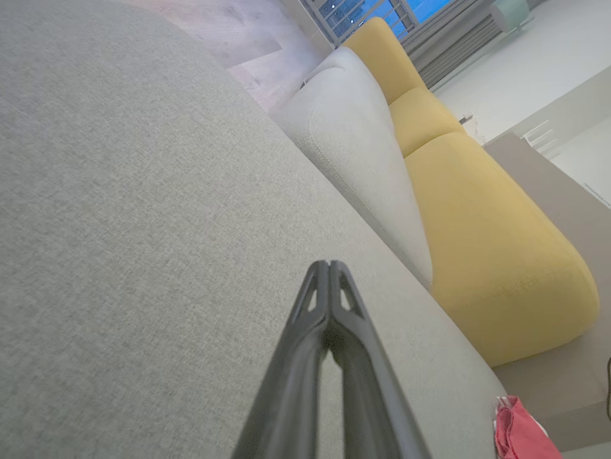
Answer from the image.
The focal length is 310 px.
[INFO] depth at point (441,140): 1.51 metres
[INFO] point (466,268) camera distance: 0.84 metres
[INFO] measured distance point (331,243) to point (466,268): 0.65 metres
[INFO] depth margin point (428,16) over point (477,194): 1.87 metres
